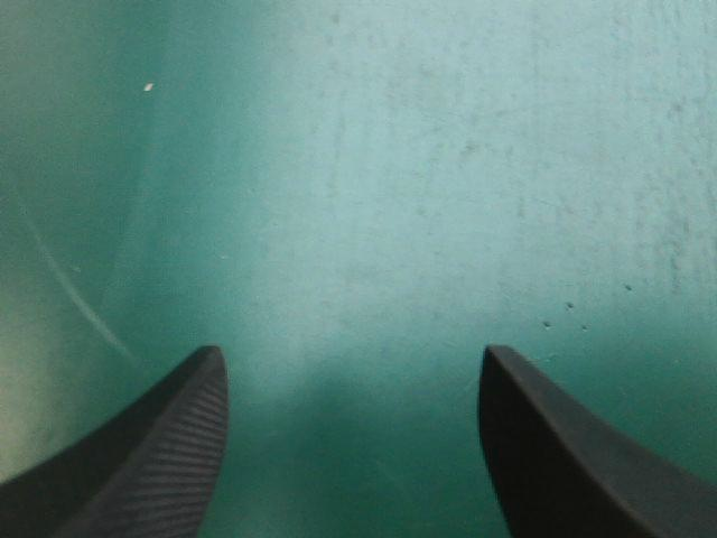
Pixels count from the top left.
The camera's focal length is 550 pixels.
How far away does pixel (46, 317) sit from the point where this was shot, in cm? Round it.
I'd say 19 centimeters.

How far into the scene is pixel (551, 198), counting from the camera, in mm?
Its depth is about 250 millimeters.

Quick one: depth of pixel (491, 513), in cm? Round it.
I'd estimate 21 centimeters.

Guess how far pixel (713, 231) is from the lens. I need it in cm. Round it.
27 centimeters.

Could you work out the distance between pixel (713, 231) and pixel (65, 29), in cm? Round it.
approx 30 centimeters

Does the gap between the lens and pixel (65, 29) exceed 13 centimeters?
yes

